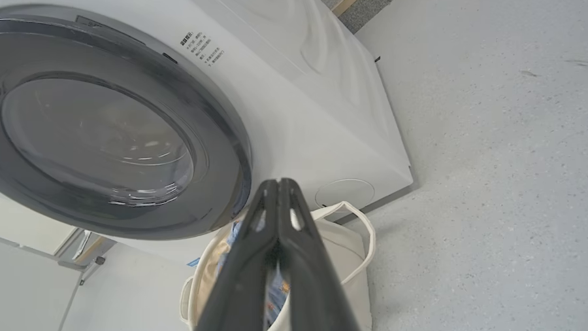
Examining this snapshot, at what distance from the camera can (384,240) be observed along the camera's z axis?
2.026 ft

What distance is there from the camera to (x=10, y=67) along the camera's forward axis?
374 millimetres

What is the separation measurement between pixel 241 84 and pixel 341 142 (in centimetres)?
18.4

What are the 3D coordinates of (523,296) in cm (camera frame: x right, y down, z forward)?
(29.2, 16.6, 42.6)

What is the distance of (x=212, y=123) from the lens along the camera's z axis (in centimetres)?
42.0

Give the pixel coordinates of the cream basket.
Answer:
(353, 293)

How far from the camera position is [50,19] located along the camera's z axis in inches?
12.51

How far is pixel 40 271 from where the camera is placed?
198.2cm

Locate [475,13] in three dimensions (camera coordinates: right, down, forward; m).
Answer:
(0.404, -0.339, 0.703)

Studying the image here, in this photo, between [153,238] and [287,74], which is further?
[153,238]

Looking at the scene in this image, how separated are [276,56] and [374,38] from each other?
0.632 metres

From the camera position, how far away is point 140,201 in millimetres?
617

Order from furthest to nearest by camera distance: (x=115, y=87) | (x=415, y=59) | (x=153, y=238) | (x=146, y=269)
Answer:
1. (x=146, y=269)
2. (x=415, y=59)
3. (x=153, y=238)
4. (x=115, y=87)

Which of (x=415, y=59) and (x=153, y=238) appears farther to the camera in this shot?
(x=415, y=59)

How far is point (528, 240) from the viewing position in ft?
1.477

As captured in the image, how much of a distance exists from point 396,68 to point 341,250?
50.5 cm

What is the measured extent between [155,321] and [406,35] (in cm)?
125.8

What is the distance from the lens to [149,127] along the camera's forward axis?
20.40 inches
